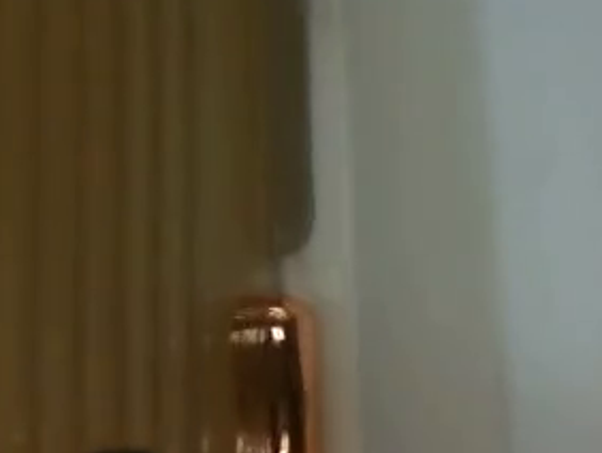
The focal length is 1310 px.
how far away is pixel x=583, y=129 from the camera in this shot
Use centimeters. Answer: 34.5 cm.
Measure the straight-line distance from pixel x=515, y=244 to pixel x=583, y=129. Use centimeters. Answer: 3.5 cm.
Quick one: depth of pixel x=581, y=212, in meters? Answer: 0.344 m.
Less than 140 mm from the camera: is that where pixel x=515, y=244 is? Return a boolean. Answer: False
